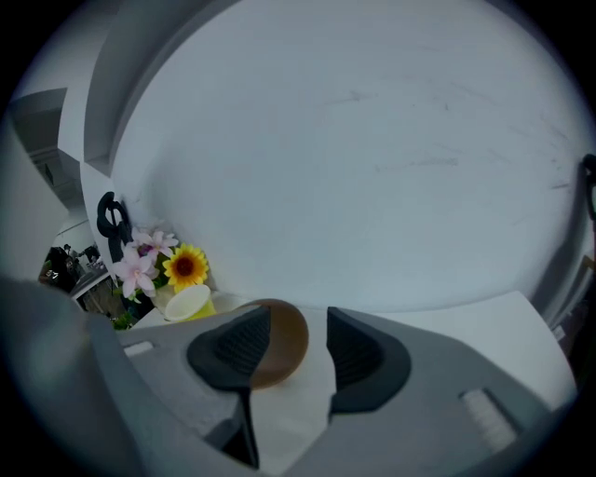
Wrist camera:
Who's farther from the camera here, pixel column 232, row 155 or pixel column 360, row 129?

pixel column 232, row 155

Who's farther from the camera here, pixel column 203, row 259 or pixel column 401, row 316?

pixel column 203, row 259

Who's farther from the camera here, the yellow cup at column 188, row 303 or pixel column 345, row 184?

the yellow cup at column 188, row 303

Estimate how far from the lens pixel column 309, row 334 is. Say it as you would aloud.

seventeen centimetres

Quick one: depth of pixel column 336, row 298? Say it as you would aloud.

nineteen centimetres

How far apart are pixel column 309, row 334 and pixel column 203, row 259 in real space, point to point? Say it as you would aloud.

twenty-five centimetres

